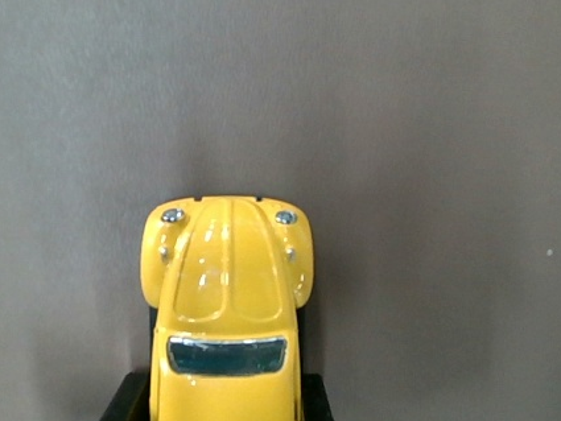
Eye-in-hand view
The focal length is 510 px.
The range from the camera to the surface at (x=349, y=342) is 0.163 meters.
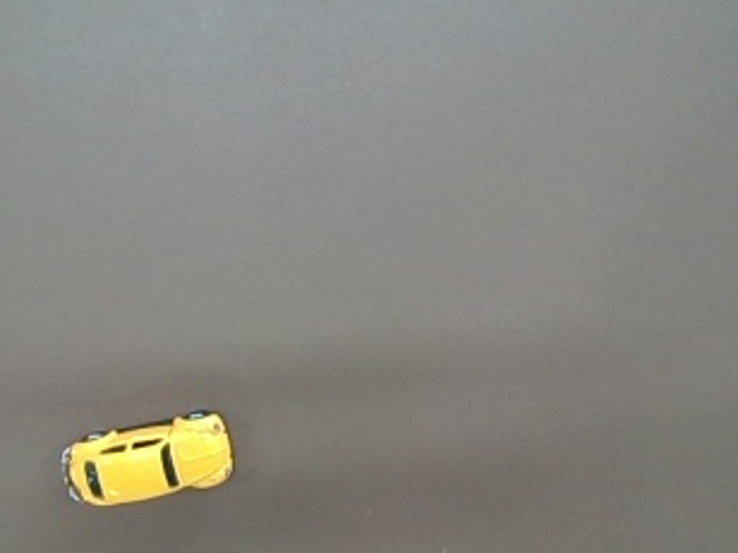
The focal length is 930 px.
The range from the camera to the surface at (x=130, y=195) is 0.581 meters.
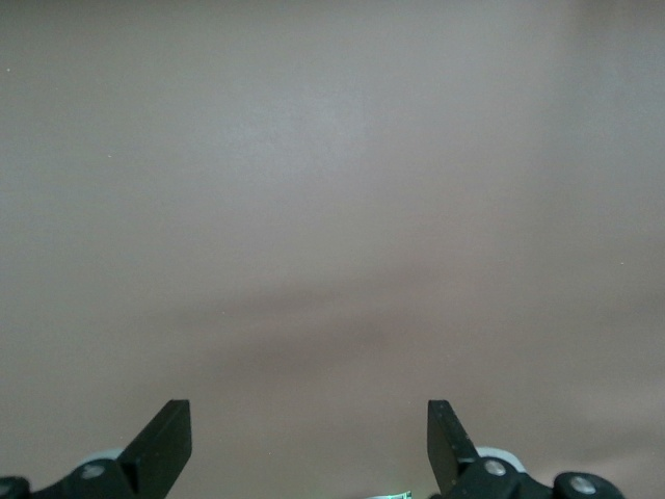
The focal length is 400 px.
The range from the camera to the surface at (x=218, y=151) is 0.600 meters.
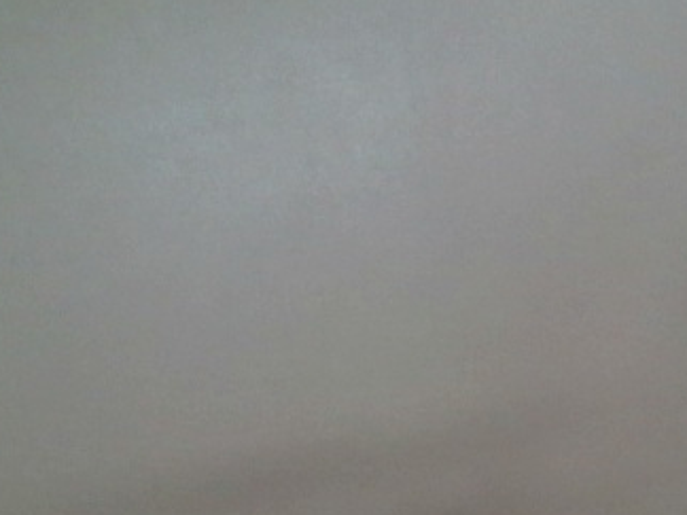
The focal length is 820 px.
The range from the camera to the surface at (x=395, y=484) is 0.653 meters.
